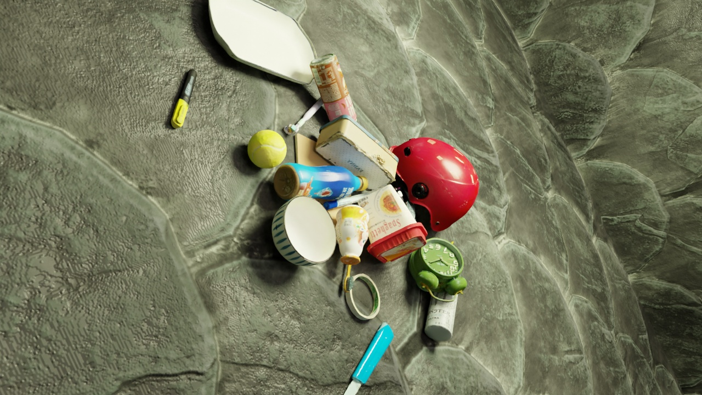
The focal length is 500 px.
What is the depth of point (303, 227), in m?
0.806
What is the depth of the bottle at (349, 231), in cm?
93.4
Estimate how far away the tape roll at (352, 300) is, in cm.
94.8
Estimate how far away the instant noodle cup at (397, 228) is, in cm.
100.7
